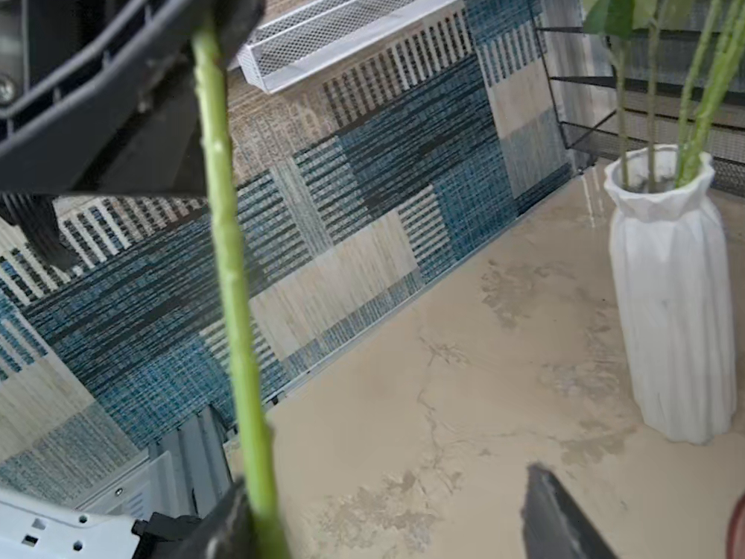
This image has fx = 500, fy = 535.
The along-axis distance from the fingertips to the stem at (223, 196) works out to 2.2cm.
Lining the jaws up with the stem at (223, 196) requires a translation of 3.0cm to the left and 5.0cm up.
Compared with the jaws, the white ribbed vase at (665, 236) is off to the right.
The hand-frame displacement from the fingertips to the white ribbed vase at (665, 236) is 19.0cm to the right, 7.9cm down and 24.3cm forward.
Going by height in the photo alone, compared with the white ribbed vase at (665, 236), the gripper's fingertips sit lower.
